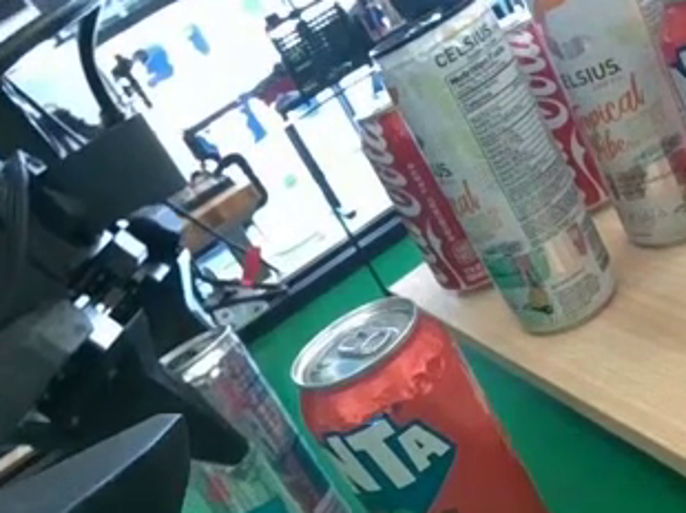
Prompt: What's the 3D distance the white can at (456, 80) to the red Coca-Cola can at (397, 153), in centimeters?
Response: 10.8 centimeters

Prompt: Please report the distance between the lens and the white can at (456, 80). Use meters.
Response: 0.296 meters

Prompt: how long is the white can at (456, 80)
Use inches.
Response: 6.1 inches

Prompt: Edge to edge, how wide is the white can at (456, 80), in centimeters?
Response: 5.2 centimeters

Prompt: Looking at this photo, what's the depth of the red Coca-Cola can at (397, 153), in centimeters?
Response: 40.0 centimeters

